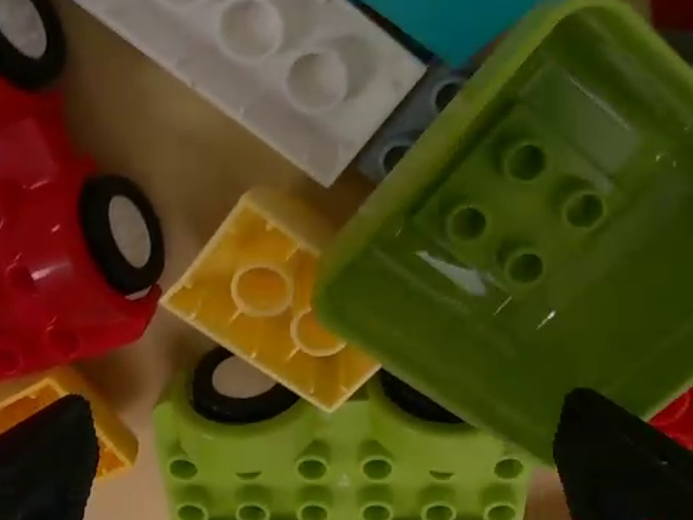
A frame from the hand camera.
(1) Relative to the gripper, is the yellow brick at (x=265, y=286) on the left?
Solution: Yes.
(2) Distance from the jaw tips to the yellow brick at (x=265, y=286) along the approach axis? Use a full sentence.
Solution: For the fingertips to be even with the yellow brick at (x=265, y=286), the arm must advance 31 millimetres.
